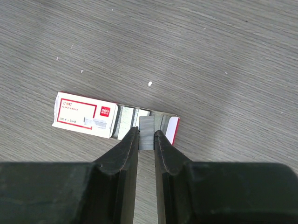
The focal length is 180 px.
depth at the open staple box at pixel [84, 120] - 19.6 centimetres
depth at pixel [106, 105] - 19.4 centimetres
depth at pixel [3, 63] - 22.0 centimetres
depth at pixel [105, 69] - 20.7 centimetres
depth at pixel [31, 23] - 21.8 centimetres
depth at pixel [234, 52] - 19.3 centimetres
